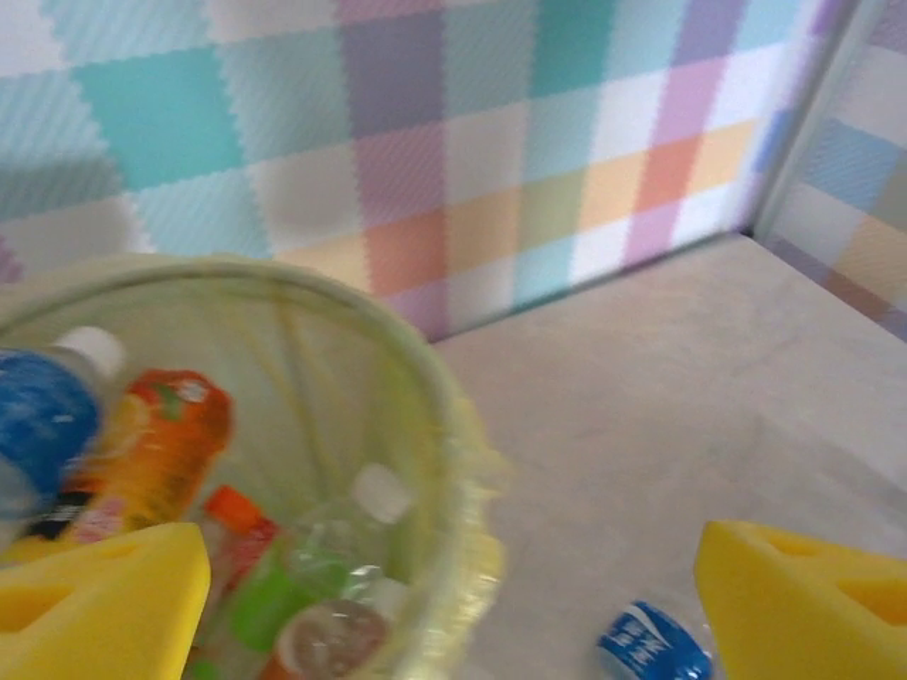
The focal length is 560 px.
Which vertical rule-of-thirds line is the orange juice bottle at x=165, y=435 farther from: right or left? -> Right
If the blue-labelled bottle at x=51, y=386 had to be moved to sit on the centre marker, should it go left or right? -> Right
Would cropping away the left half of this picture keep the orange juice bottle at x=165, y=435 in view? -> No
